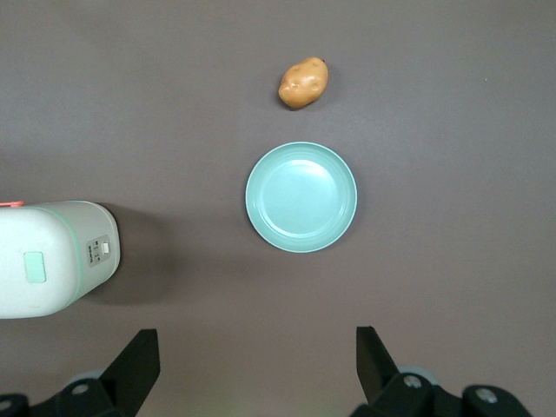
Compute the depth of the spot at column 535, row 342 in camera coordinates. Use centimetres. 63.6 cm
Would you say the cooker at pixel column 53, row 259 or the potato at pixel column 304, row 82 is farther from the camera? the potato
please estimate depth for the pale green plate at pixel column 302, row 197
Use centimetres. 60.9 cm
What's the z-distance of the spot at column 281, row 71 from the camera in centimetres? 59.5 cm
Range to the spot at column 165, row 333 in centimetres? 65.5 cm
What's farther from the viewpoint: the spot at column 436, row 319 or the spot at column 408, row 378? the spot at column 436, row 319
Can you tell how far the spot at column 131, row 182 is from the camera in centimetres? 62.4 cm
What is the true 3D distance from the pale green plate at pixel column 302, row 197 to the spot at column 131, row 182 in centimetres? 32.1 cm
